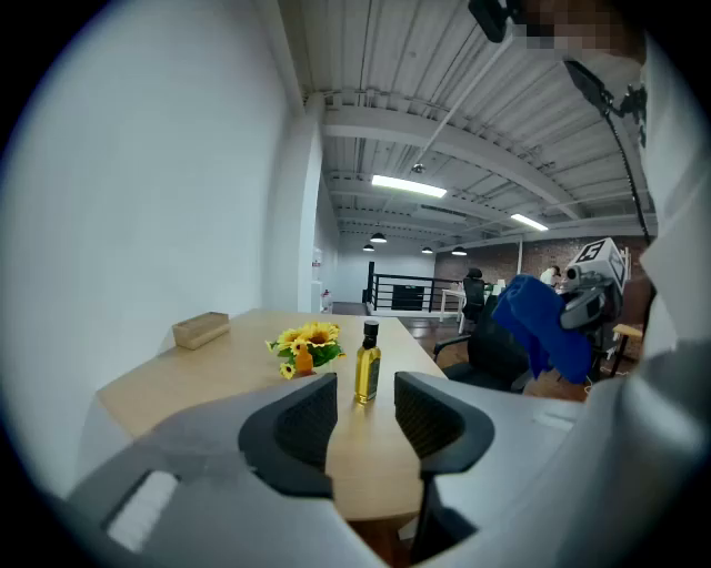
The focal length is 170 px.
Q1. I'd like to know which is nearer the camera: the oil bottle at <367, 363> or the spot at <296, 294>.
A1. The oil bottle at <367, 363>.

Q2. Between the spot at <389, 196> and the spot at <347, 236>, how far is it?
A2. 2.0 m.

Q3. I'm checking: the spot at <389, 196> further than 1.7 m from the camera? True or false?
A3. True.

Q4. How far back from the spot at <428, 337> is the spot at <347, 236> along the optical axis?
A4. 2.4 m.

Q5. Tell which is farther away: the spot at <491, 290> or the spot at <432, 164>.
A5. The spot at <491, 290>.

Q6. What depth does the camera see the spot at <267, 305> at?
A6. 1.3 m.

